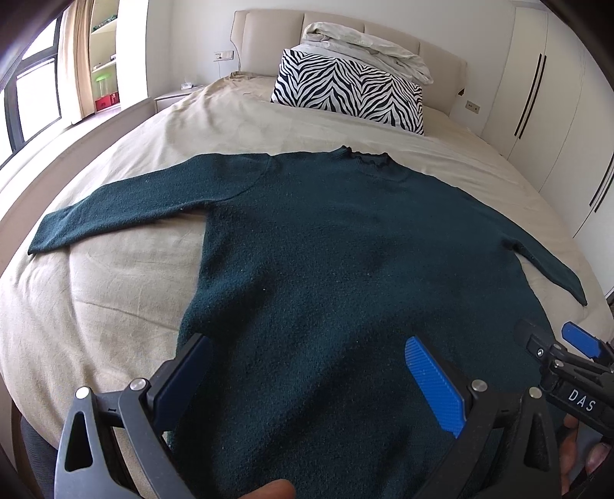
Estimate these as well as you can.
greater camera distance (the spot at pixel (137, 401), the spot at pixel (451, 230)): the spot at pixel (451, 230)
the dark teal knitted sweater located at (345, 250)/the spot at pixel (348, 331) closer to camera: the spot at pixel (348, 331)
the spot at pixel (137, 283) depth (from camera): 19.9 cm
